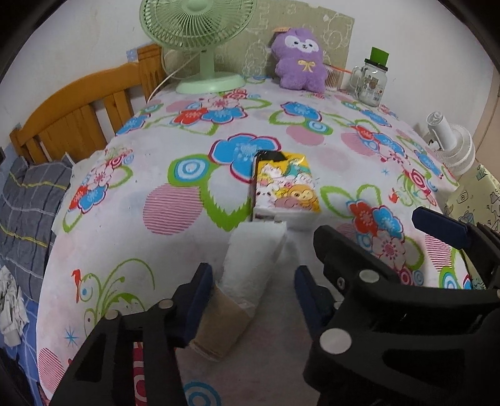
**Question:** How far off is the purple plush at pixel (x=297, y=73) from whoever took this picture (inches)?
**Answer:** Close to 14.1 inches.

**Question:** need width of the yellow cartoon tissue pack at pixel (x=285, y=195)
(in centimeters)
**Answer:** 4.9 centimeters

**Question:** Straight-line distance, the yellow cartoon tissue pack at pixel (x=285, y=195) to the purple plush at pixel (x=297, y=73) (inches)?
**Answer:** roughly 15.9 inches

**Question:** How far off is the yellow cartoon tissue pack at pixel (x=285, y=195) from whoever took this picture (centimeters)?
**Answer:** Around 13.9 centimeters.

